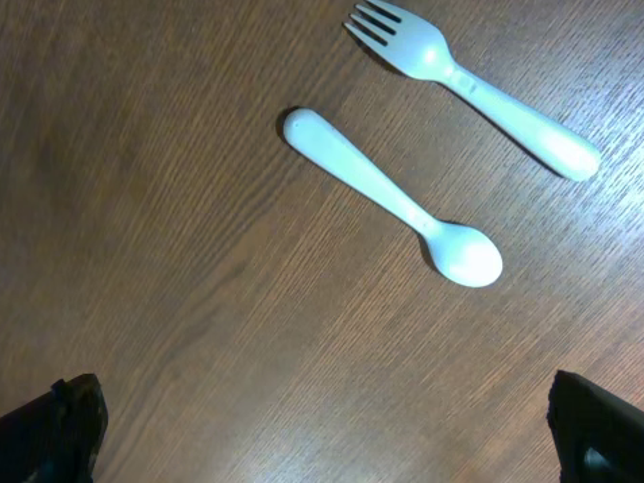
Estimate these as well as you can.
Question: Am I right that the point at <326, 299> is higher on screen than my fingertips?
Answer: Yes.

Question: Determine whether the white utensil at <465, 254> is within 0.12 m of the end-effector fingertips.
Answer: No.

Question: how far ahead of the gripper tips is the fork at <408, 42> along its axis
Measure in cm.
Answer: About 17.0 cm, forward only.

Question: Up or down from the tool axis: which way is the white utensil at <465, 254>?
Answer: It's down.

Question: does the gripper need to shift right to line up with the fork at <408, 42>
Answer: Yes.

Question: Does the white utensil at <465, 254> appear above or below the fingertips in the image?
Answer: The white utensil at <465, 254> appears above the fingertips in the image.

